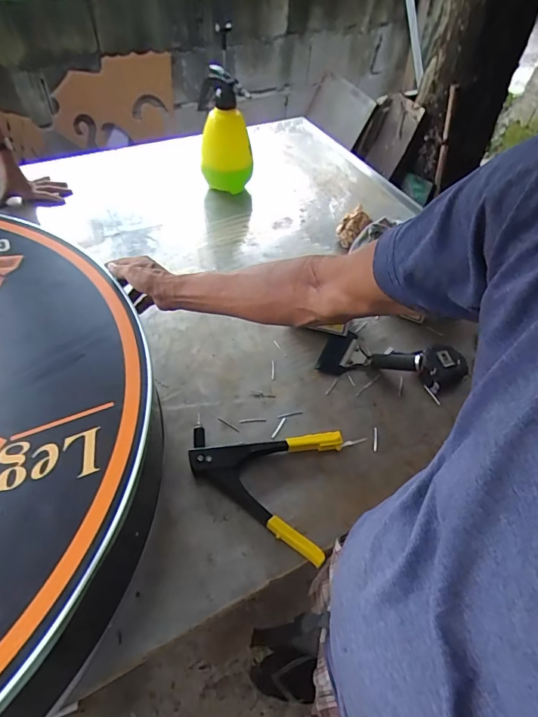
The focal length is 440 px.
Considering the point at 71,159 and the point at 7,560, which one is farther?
the point at 71,159

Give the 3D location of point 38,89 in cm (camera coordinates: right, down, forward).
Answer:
(-83.8, -97.7, 159.2)

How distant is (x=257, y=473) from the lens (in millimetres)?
663

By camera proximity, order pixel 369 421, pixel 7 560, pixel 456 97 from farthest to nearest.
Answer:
1. pixel 456 97
2. pixel 369 421
3. pixel 7 560

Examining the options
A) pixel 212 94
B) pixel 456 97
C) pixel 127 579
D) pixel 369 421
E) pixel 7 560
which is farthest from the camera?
pixel 456 97

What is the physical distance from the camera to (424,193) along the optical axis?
201.0cm

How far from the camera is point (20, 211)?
3.590 feet

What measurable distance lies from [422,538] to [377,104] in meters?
2.24

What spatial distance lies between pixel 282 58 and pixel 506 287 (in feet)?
8.28

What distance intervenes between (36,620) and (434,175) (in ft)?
6.84

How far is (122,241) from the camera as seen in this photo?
3.336ft

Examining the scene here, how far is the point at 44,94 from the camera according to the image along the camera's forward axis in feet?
5.22

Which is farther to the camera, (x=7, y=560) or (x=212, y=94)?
(x=212, y=94)

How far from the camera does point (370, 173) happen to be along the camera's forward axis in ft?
4.46

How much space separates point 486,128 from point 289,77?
1063mm

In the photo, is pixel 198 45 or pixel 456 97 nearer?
pixel 456 97

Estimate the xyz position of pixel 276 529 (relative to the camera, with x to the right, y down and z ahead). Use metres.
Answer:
(0.011, 0.235, 0.596)

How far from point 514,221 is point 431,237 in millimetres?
76

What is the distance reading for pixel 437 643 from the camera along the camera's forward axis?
27.5cm

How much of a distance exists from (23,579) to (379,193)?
1.30 meters

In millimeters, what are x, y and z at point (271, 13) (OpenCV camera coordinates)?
(13, -1720, 2192)

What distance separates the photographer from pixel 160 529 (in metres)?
0.59

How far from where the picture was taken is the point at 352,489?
0.65 meters
